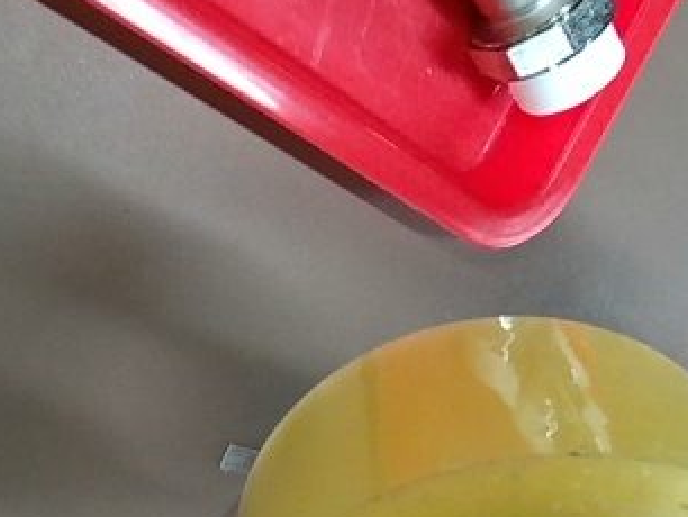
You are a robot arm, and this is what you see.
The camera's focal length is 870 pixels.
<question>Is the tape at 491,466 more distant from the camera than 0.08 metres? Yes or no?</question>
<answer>yes</answer>
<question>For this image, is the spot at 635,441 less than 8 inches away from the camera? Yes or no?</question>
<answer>yes</answer>
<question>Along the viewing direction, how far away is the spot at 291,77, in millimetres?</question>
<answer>about 286 millimetres</answer>
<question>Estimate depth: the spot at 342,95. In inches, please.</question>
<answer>about 12 inches</answer>
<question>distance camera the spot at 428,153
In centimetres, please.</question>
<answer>about 34 centimetres</answer>
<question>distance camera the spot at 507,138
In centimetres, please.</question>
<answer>about 35 centimetres</answer>
